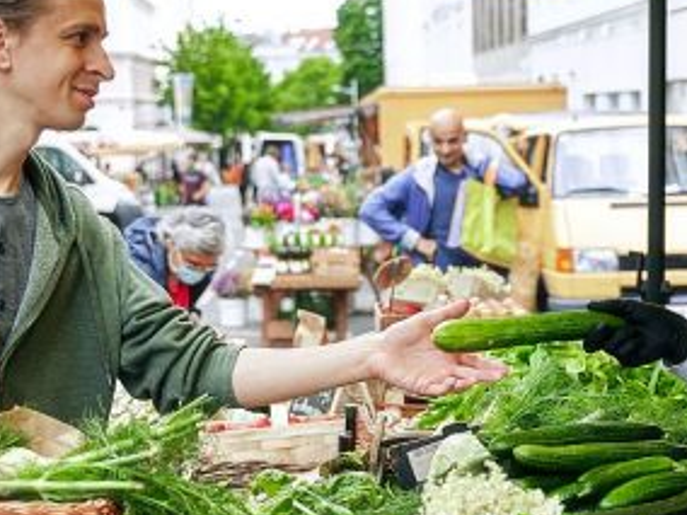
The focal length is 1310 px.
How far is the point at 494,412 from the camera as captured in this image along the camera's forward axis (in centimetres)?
406

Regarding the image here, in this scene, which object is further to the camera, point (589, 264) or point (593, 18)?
point (593, 18)

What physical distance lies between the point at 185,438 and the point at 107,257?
2.34 feet

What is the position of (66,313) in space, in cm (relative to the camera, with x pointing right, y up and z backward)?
(-63, -13, -304)

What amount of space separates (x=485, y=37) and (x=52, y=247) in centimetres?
5812

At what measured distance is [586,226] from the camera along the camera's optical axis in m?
10.7

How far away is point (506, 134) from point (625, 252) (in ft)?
9.66

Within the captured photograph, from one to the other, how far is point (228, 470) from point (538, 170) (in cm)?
740

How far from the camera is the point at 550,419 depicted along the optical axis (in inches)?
152

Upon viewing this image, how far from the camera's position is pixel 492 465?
124 inches

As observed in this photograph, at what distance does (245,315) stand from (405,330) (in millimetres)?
11326

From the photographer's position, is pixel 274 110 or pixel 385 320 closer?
pixel 385 320

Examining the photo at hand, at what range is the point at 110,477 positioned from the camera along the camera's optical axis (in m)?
2.38

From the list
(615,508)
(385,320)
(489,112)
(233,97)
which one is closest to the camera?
(615,508)

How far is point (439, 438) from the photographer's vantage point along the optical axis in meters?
4.05

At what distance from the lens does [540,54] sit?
41.4m

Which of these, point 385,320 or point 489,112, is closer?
point 385,320

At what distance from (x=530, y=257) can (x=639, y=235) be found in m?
0.92

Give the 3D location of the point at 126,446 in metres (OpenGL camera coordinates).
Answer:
(-0.40, -0.35, -2.46)

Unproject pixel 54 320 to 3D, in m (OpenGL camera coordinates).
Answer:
(-0.65, -0.14, -3.00)

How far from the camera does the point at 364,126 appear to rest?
149 feet

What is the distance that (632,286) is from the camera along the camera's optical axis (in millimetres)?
10167

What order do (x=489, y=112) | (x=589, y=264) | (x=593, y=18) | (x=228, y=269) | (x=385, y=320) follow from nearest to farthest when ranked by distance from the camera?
(x=385, y=320)
(x=589, y=264)
(x=228, y=269)
(x=489, y=112)
(x=593, y=18)
